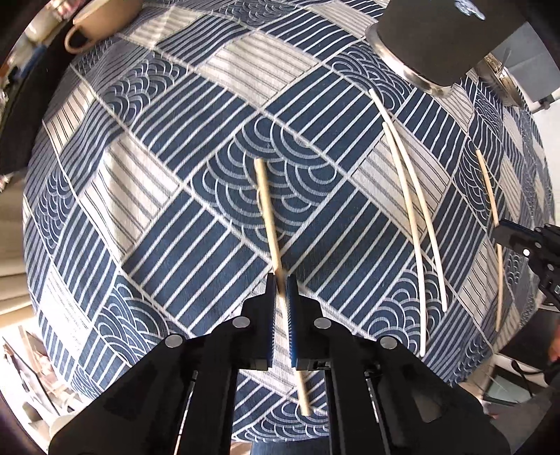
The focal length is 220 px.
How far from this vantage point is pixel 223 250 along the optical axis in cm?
12.7

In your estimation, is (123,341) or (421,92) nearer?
(123,341)

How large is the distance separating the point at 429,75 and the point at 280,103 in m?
0.156

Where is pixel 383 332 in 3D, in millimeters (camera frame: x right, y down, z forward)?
(77, 76, 132)

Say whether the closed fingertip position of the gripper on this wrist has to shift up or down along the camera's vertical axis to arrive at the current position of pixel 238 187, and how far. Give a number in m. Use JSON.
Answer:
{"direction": "up", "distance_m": 0.060}

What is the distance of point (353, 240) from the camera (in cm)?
13.4

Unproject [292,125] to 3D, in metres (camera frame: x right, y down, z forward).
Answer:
(0.009, -0.070, 0.135)

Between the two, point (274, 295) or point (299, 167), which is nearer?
point (274, 295)

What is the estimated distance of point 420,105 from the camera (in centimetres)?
14.4

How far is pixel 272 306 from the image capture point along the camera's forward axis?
0.301ft

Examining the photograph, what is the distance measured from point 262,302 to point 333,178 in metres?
0.088

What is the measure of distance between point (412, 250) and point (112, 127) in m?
0.257

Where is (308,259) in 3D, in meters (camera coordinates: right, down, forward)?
(0.018, 0.019, 0.131)

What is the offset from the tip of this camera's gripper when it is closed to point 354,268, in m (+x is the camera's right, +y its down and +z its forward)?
(0.049, -0.009, 0.002)

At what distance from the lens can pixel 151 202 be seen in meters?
0.126

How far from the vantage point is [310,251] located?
13.1 cm

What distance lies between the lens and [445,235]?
14.0 centimetres

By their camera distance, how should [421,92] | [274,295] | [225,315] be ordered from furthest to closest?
[421,92]
[225,315]
[274,295]

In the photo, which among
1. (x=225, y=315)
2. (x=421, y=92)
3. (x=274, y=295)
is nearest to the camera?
(x=274, y=295)

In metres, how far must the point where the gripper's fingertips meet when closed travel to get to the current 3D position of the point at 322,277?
0.028

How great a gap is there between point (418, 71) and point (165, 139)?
0.231 m

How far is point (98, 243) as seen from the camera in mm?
120

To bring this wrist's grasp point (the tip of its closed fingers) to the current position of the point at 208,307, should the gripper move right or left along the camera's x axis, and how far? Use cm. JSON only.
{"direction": "left", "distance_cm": 4.5}

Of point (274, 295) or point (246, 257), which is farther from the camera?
point (246, 257)

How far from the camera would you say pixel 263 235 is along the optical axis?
0.426 feet

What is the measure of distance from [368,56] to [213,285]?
23.6cm

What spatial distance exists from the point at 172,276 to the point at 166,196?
52mm
